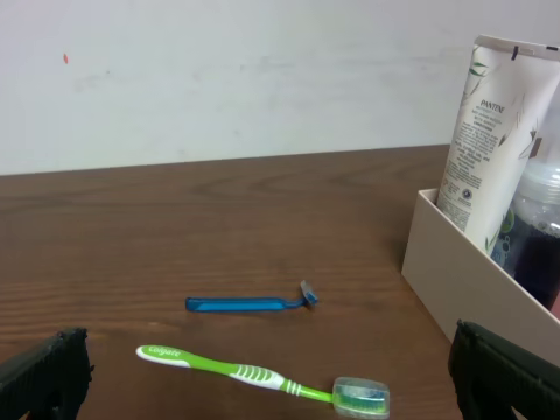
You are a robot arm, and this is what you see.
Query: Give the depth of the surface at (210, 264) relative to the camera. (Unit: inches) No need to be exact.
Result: About 15 inches.
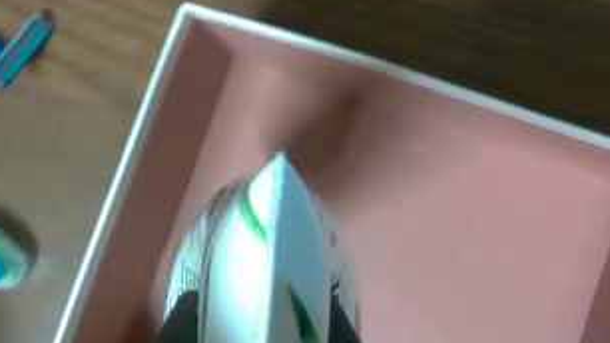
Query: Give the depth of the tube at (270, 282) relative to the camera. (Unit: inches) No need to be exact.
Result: About 3 inches.
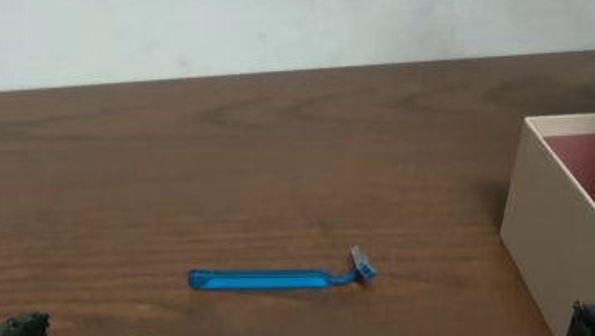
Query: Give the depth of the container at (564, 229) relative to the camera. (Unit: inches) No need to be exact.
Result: About 11 inches.
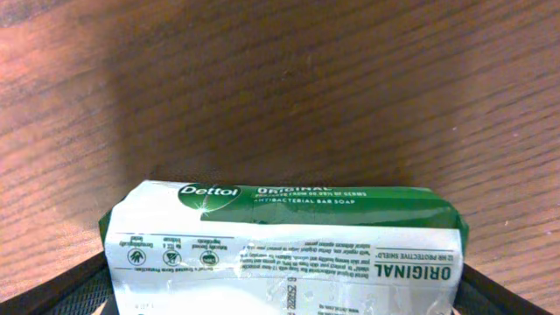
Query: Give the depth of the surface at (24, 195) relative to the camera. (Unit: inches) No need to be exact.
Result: About 4 inches.
